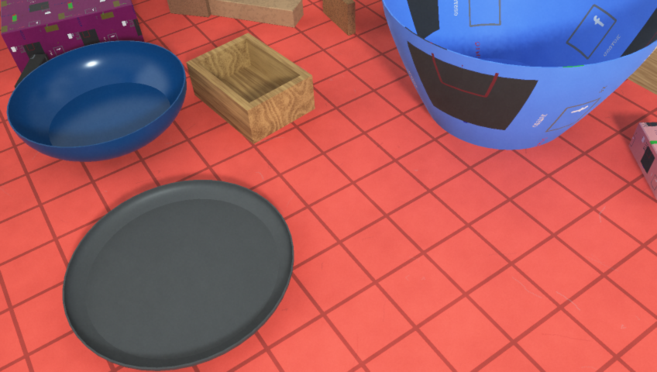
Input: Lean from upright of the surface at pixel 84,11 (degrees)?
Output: Roughly 88°.
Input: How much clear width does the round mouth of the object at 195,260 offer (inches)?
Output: Roughly 6.6 inches.
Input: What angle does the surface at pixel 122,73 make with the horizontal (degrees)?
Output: Roughly 43°.
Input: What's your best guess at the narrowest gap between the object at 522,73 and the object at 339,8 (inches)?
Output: Roughly 3.6 inches.
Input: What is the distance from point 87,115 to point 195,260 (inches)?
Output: Roughly 8.6 inches.
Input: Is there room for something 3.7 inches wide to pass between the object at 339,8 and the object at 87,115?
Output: Yes.
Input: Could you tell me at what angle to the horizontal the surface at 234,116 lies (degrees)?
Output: Roughly 90°.
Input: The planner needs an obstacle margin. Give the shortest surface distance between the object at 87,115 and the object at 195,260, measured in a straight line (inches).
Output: Roughly 1.7 inches.
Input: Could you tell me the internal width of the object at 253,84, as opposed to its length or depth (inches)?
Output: Roughly 2.3 inches.
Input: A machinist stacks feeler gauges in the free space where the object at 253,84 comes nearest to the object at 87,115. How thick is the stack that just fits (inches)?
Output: Roughly 0.2 inches.
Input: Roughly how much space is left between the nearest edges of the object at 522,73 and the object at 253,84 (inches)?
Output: Roughly 3.3 inches.
